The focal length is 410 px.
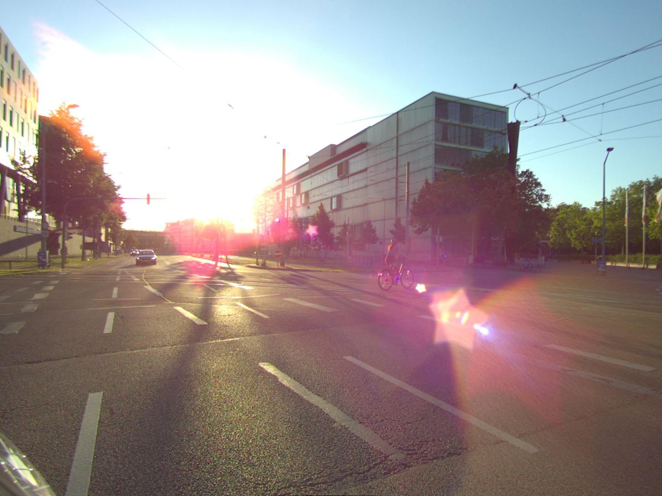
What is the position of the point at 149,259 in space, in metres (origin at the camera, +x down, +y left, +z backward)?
(1.07, 17.33, -39.63)

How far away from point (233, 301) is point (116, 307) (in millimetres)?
2948

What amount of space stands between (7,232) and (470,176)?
217ft

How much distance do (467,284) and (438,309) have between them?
864 cm

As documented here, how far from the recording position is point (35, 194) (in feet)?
110

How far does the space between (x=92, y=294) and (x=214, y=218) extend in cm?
4177

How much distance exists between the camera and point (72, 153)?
38.2 meters

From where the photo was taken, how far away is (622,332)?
7.00 meters

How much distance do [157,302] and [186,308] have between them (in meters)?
1.64

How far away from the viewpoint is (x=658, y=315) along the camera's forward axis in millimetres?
8920

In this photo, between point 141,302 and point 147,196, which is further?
point 147,196

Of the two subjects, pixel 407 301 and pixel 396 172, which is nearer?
pixel 407 301

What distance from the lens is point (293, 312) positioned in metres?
9.72

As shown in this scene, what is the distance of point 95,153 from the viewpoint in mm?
37413

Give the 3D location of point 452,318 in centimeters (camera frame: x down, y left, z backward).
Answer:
(143, -254, -861)

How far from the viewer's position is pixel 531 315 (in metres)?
8.71

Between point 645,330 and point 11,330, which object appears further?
point 11,330

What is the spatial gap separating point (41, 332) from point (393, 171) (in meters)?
71.2

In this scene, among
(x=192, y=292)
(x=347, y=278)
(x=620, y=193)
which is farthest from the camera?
(x=620, y=193)

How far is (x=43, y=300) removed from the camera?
11.8 m

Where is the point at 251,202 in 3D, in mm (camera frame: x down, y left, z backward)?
(-3425, 6112, -32010)

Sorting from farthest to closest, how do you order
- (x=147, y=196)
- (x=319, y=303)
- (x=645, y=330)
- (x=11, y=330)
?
1. (x=147, y=196)
2. (x=319, y=303)
3. (x=11, y=330)
4. (x=645, y=330)

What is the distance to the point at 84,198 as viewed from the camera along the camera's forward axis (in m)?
35.4
